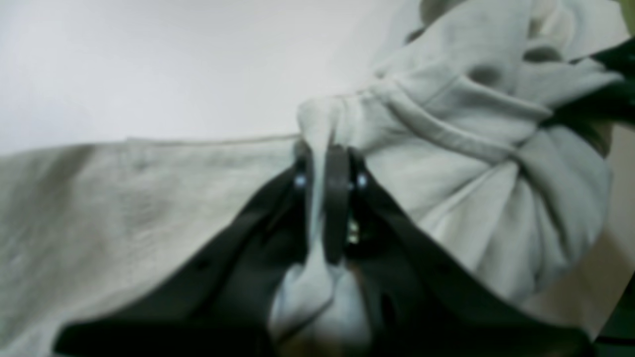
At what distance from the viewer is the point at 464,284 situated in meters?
0.058

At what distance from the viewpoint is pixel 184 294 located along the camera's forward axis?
0.179 feet

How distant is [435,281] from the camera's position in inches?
2.29

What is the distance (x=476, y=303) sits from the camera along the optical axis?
0.175 ft

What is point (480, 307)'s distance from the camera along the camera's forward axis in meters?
0.053

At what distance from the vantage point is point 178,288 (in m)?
0.056

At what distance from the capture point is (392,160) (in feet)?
0.442

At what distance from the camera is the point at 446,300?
0.053 meters
